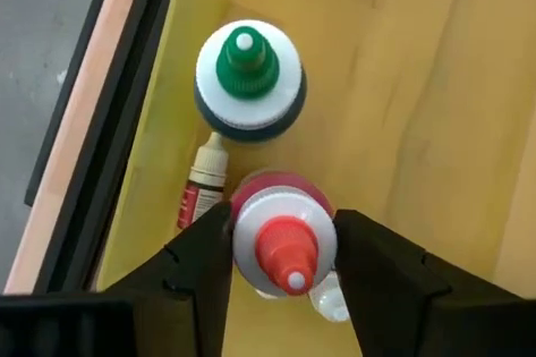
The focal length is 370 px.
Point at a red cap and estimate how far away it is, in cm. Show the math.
Location: (282, 246)
Opposite edges: (255, 255), (317, 255)
Apparent size = 317 − 255 = 62 px
Real size ≈ 1.5 cm
Depth = focal length × real size ÷ apparent size = 370 × 1.5 ÷ 62 = 9.0 cm
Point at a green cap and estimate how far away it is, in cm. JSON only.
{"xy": [251, 74], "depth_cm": 8.2}
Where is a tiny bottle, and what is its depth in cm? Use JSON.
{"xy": [202, 180], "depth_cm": 17.1}
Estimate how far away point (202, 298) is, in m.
0.062
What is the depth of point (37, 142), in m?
1.043
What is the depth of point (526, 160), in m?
0.189
